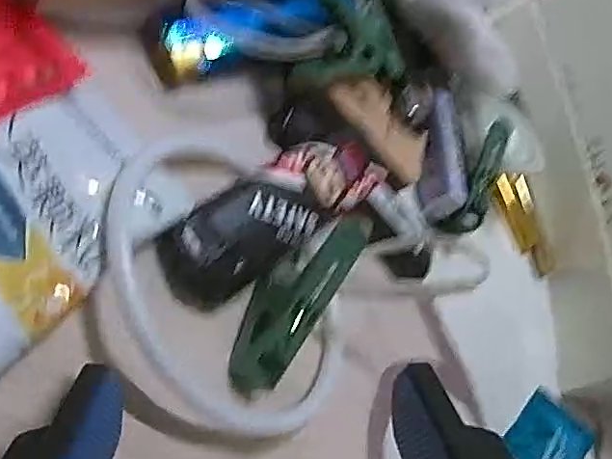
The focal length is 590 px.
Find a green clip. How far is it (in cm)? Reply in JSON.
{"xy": [287, 303], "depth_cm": 15.1}
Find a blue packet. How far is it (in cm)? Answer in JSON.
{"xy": [545, 442], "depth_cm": 19.1}
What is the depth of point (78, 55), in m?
0.14
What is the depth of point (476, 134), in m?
0.25
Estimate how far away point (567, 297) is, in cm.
31.5
